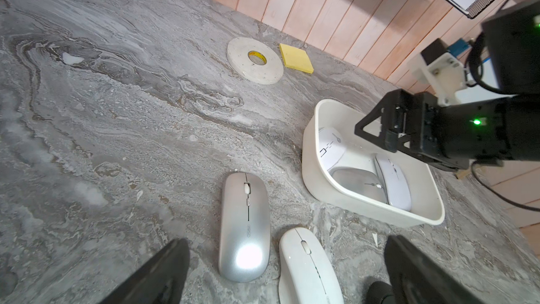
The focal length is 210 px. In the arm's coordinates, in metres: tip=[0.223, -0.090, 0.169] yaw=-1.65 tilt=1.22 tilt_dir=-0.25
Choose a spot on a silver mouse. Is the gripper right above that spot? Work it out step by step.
Silver mouse: at (243, 252)
Spot straight below the gripper: (217, 284)
Offset right in the picture ~ 0.016 m
Offset up in the picture ~ 0.022 m
Picture right, in the arm's axes = (cos(yaw), sin(yaw)) = (cos(-1.65), sin(-1.65)) = (-0.079, -0.997)
Picture up, in the arm's axes = (-sin(yaw), cos(yaw)) = (0.997, -0.079)
Move = offset right * picture right + offset up * picture up = 0.016 * (-0.079, -0.997) + 0.022 * (0.997, -0.079) = (0.021, -0.018) m
Target = tip + move = (0.223, -0.090) + (0.021, -0.018) = (0.244, -0.108) m
Distance to move = sqrt(0.021**2 + (-0.018)**2) = 0.028 m
Lined up (within 0.02 m)? 0.028 >= 0.02, so no
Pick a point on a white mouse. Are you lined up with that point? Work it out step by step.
White mouse: at (307, 286)
Spot straight below the gripper: (217, 284)
Offset right in the picture ~ 0.083 m
Offset up in the picture ~ -0.001 m
Picture right, in the arm's axes = (cos(yaw), sin(yaw)) = (cos(-1.65), sin(-1.65)) = (-0.079, -0.997)
Picture up, in the arm's axes = (-sin(yaw), cos(yaw)) = (0.997, -0.079)
Move = offset right * picture right + offset up * picture up = 0.083 * (-0.079, -0.997) + (-0.001) * (0.997, -0.079) = (-0.008, -0.083) m
Target = tip + move = (0.223, -0.090) + (-0.008, -0.083) = (0.215, -0.173) m
Distance to move = sqrt((-0.008)**2 + (-0.083)**2) = 0.083 m
Lined up (within 0.02 m)? 0.083 >= 0.02, so no
